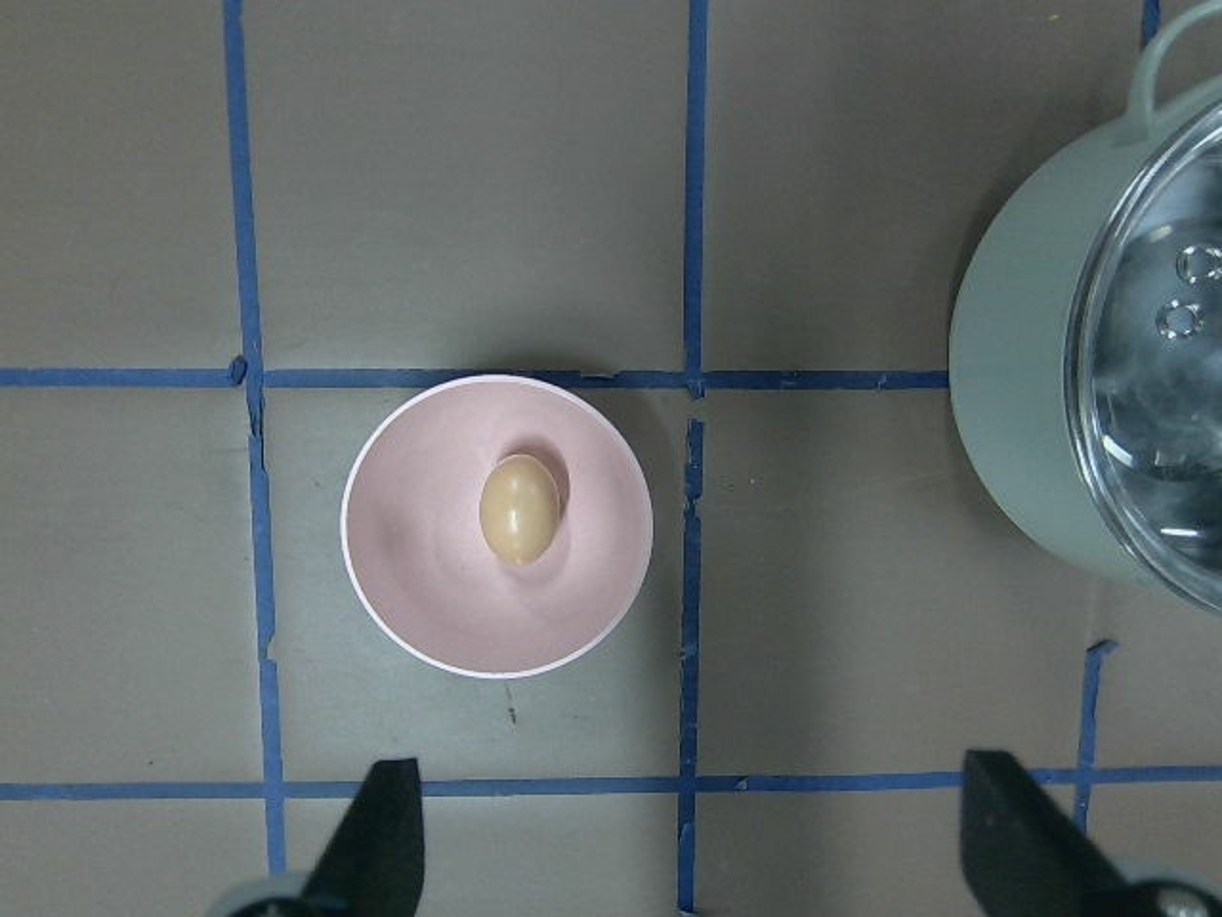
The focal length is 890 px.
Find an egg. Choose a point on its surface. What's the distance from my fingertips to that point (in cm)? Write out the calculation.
Where the fingertips would meet: pixel (684, 779), depth: about 16.0 cm
Egg: pixel (518, 511), depth: about 45.7 cm
Ahead = object depth - fingertip depth = 45.7 - 16.0 = 29.7 cm
Right of the fingertips: about -6.3 cm
Down from the fingertips: about -3.2 cm
Total distance = sqrt(ahead^2 + right^2 + down^2) = sqrt(29.7^2 + (-6.3)^2 + (-3.2)^2) = 30.5 cm
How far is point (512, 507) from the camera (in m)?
0.457
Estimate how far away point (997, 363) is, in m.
0.436
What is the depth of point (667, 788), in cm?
52.5
